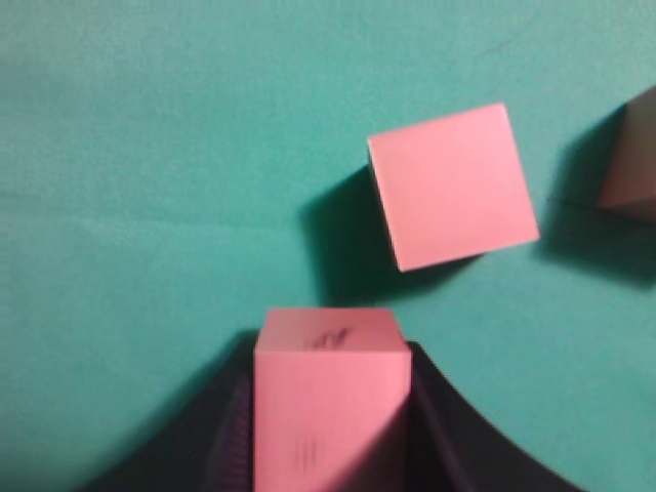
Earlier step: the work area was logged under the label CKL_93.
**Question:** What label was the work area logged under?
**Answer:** CKL_93

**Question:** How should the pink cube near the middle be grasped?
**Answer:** Turn the gripper to line up with two opposite sides before closing on it.

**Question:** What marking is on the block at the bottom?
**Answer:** A dark smudge

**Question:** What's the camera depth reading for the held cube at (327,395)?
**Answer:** around 9.4 cm

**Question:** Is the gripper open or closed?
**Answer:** Closed

